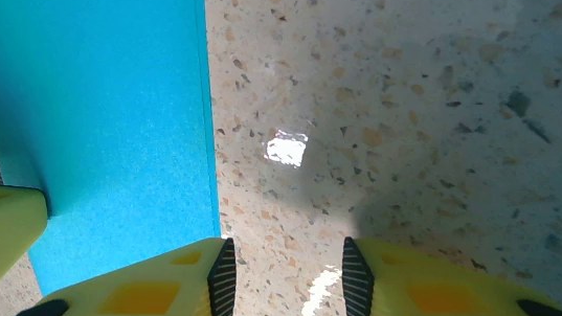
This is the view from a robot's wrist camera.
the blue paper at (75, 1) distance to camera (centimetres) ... 11.0
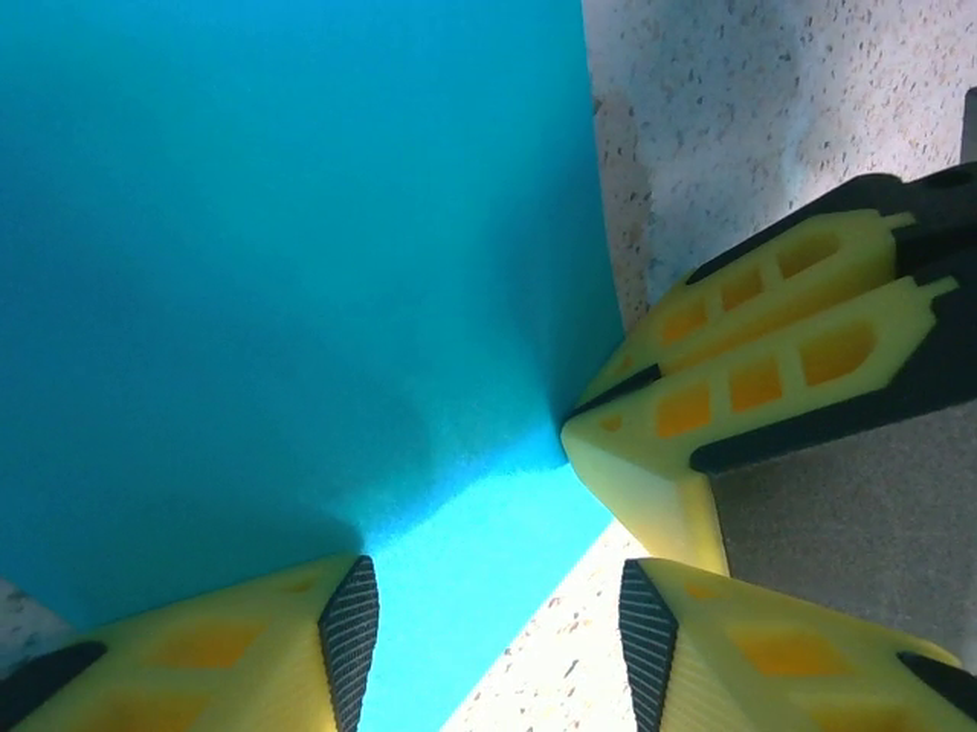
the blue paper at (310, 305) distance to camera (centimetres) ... 7.4
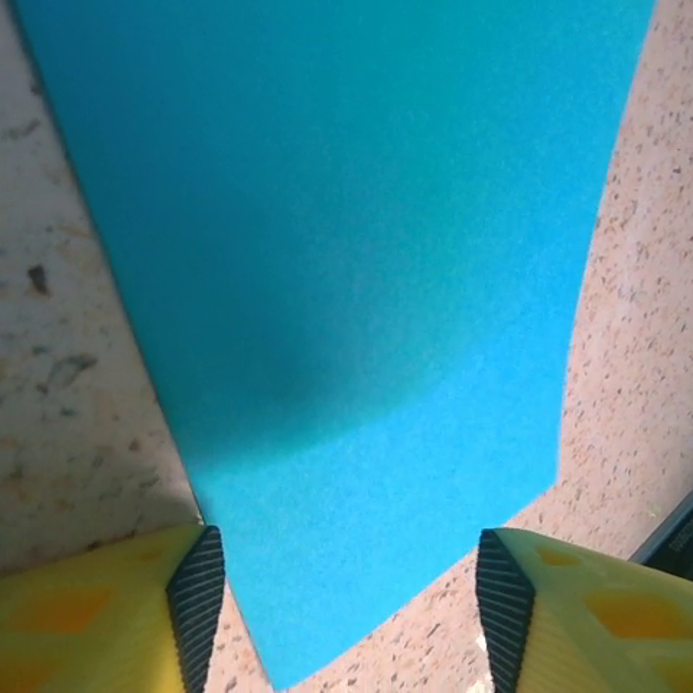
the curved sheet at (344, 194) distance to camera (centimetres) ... 8.6
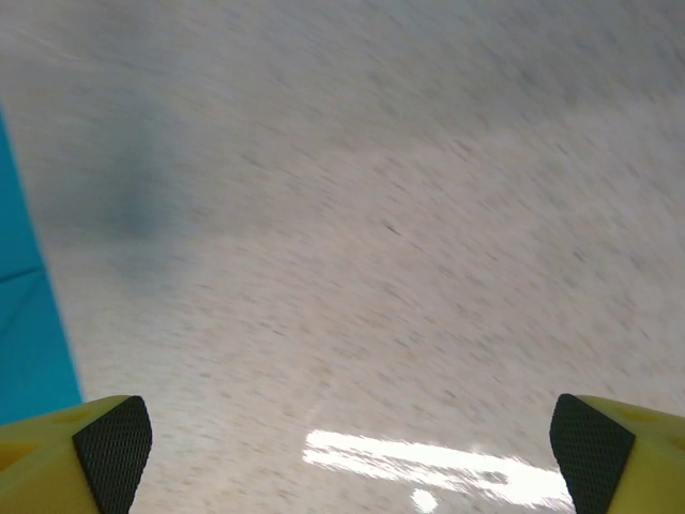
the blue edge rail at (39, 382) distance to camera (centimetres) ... 22.3
